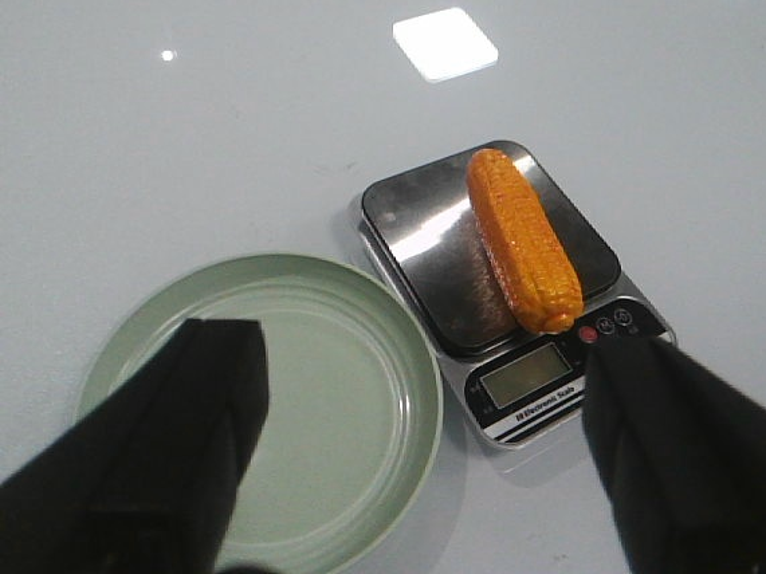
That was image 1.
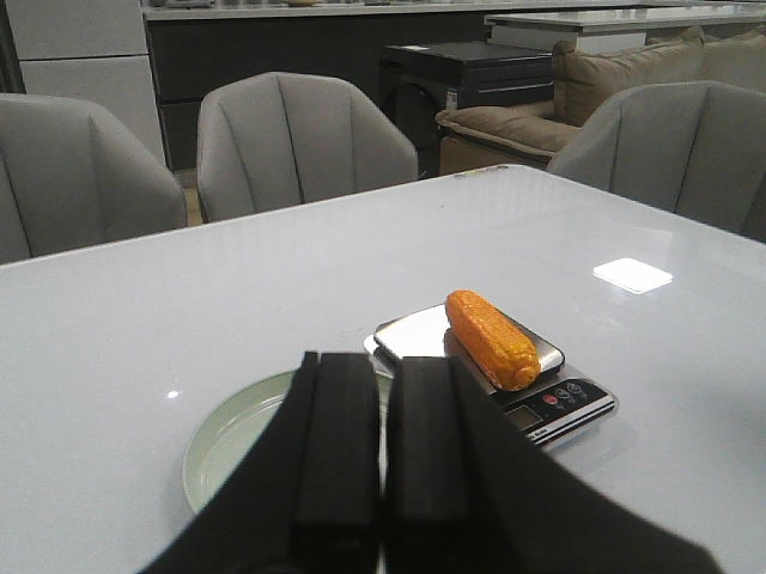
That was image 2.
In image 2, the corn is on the right.
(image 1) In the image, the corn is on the right.
